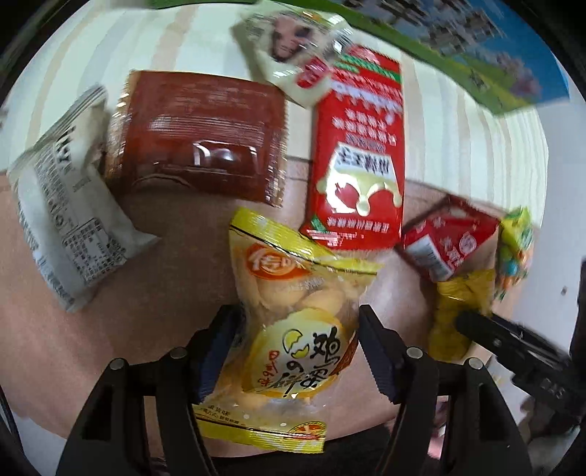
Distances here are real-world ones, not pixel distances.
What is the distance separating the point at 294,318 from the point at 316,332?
12mm

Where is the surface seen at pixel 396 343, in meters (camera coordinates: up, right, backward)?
(-0.039, 0.041, -0.078)

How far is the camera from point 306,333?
0.092 meters

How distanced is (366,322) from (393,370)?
0.104 feet

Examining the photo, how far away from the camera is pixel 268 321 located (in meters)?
0.090

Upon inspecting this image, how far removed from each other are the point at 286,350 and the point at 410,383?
2.13 inches

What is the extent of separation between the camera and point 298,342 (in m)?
0.091

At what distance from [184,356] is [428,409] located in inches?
3.23

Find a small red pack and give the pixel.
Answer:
[447, 238]

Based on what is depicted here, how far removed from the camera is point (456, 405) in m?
0.049

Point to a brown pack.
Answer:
(198,136)

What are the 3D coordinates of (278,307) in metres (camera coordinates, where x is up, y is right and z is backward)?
(-0.025, -0.007, -0.091)

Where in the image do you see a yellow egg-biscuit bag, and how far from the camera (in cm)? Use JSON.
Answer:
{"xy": [293, 330], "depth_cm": 9.1}

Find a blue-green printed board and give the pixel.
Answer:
(476, 44)

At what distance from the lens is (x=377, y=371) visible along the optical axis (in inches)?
3.08

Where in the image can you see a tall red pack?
[361, 147]

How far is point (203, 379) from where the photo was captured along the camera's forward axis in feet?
0.208

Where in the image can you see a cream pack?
[293,48]

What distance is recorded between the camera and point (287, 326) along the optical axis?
0.297ft

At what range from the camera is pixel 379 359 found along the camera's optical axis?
77 mm
